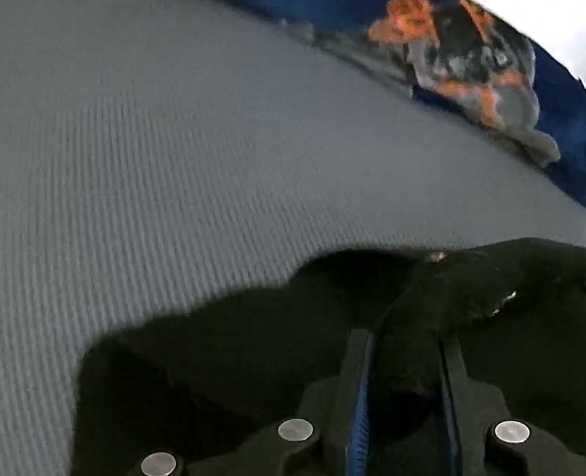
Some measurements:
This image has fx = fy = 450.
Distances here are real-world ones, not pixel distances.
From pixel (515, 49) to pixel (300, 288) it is 0.386 metres.
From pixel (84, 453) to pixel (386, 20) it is 0.443 metres.
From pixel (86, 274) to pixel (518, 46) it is 0.484 metres.
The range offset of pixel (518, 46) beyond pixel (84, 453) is 0.263 metres.
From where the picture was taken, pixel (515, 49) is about 0.431 metres away.
